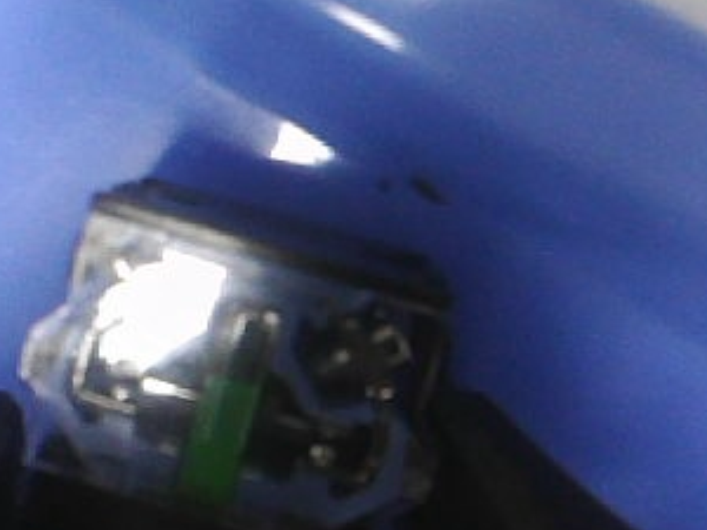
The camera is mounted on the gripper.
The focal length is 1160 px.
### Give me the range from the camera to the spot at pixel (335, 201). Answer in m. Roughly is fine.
About 0.12m.

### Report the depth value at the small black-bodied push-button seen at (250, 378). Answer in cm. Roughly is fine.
10cm from the camera.

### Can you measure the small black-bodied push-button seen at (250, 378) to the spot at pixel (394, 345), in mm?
~13mm

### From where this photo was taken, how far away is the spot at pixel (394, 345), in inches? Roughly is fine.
The depth is 4in.

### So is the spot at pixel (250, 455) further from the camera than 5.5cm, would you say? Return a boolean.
true

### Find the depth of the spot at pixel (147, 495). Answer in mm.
Roughly 95mm.

